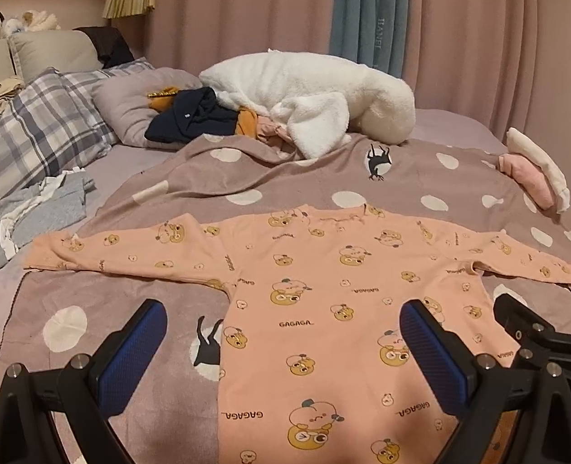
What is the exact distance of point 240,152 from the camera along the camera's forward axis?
0.569 m

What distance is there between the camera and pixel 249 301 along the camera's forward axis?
296 millimetres

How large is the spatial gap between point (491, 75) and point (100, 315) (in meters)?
1.842

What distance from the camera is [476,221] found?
483 mm

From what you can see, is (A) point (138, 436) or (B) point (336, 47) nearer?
(A) point (138, 436)

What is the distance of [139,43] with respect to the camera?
1138mm

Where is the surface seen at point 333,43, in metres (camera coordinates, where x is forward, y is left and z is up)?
(1.130, -0.237, 0.925)

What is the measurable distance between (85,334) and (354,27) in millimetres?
1476

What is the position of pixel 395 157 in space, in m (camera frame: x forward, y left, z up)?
(0.620, -0.267, 0.180)

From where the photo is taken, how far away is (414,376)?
0.219m

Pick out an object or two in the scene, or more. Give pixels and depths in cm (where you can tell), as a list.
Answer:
- mauve blanket (458, 189): 57.0 cm
- white fluffy plush (312, 96): 59.2 cm
- plaid pillow (36, 135)

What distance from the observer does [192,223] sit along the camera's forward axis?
1.267 ft

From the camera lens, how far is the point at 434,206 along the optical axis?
1.717 feet

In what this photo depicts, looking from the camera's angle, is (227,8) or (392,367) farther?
(227,8)

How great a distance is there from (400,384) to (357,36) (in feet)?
4.608

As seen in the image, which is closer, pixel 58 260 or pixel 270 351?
pixel 270 351

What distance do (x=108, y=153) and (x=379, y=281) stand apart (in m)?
0.766

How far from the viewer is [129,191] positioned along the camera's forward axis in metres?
0.460
